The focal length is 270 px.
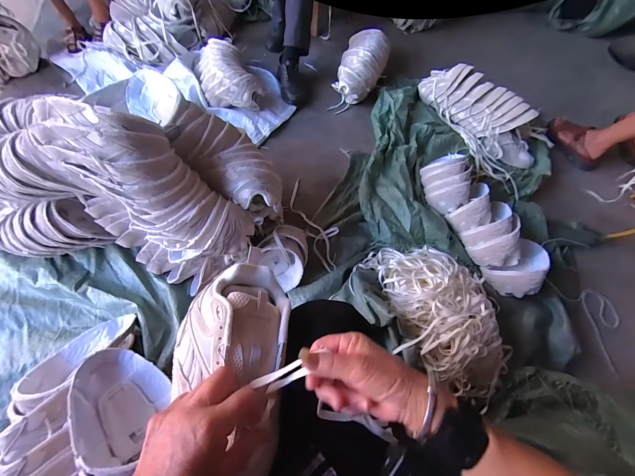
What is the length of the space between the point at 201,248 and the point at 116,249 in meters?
0.394

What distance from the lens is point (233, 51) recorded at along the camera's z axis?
46.68 inches

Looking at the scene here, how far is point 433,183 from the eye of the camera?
90.5 cm

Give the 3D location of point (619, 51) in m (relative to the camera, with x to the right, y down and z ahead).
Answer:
(1.787, -1.106, 1.604)

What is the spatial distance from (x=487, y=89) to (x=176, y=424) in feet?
4.504

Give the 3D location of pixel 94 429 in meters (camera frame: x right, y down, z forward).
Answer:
(-0.404, 0.346, 0.490)

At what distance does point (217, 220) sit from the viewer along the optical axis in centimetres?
61.5

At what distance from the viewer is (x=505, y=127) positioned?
108.2cm

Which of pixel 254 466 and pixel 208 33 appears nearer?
pixel 254 466

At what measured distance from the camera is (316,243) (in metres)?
0.846

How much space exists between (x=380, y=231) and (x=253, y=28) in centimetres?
144.5

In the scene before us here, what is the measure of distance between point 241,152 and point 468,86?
1007mm

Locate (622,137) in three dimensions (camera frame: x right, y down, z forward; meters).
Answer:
(1.165, -0.386, 1.034)

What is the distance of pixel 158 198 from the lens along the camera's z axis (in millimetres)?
561

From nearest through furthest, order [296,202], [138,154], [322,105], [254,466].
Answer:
[254,466]
[138,154]
[296,202]
[322,105]

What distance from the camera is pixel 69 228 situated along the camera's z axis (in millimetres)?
700

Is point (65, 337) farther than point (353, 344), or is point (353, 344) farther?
point (65, 337)

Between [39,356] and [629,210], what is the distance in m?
2.121

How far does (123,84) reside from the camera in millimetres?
720

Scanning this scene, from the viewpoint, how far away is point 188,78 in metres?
1.164

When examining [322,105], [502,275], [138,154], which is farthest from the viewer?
[322,105]

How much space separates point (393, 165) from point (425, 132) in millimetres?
287

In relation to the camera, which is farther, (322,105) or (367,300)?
(322,105)
